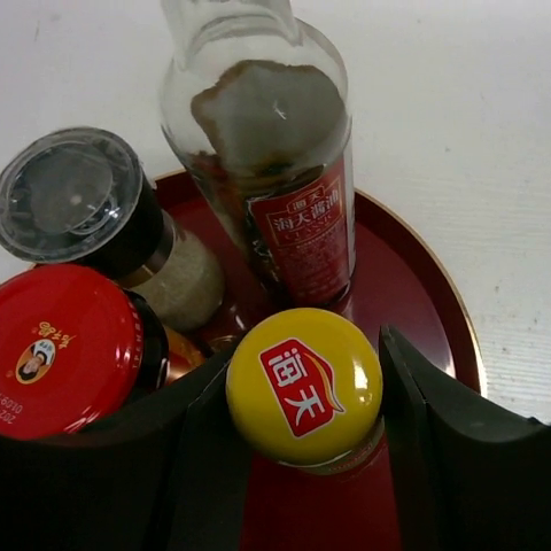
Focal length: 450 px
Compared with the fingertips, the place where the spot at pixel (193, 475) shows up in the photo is lower.
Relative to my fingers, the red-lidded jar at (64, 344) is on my left.
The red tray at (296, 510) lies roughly 6 inches from the fingertips.
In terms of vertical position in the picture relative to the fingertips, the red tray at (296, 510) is further down.
